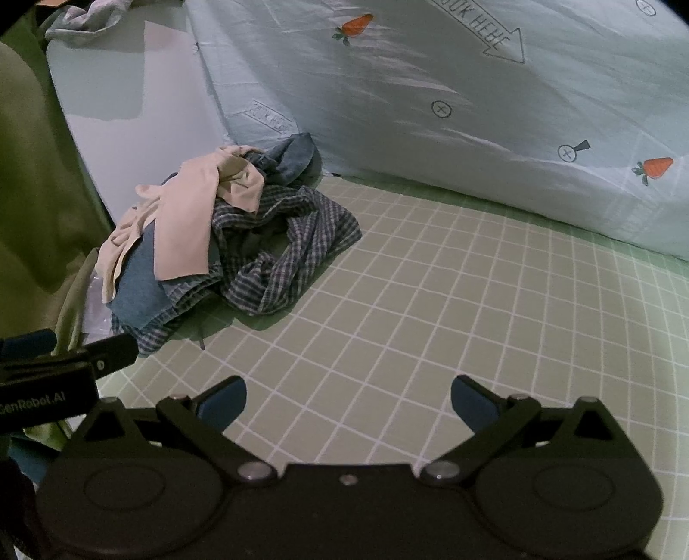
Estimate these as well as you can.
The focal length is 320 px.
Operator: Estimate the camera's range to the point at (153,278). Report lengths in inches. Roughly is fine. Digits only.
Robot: 14
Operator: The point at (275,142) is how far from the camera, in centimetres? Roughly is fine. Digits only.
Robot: 62
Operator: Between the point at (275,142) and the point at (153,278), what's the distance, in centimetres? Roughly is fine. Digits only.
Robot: 42
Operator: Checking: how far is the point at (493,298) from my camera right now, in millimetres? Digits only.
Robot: 343
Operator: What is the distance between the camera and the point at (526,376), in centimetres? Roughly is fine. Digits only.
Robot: 27
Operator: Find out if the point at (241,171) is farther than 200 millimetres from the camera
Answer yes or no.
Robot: yes
